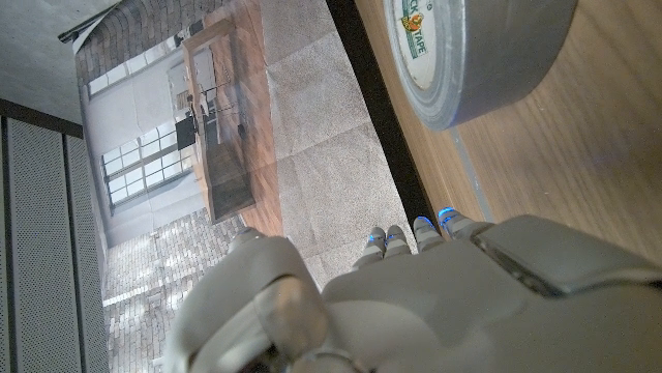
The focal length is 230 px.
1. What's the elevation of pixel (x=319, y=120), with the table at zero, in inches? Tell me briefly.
It's 6.6 inches up.
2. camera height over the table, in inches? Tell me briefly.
It's 4.5 inches up.
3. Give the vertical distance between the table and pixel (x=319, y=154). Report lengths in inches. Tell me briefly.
It's 7.5 inches up.
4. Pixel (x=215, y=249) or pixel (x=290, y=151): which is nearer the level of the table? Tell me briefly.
It's pixel (x=290, y=151).
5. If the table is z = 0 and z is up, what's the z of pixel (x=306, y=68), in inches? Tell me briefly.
It's 6.4 inches up.
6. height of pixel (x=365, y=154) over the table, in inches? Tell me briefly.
It's 3.6 inches up.
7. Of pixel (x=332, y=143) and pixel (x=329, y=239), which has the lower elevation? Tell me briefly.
Pixel (x=332, y=143) is lower.
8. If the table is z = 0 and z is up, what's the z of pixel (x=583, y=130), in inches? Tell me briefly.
It's 0.0 inches up.
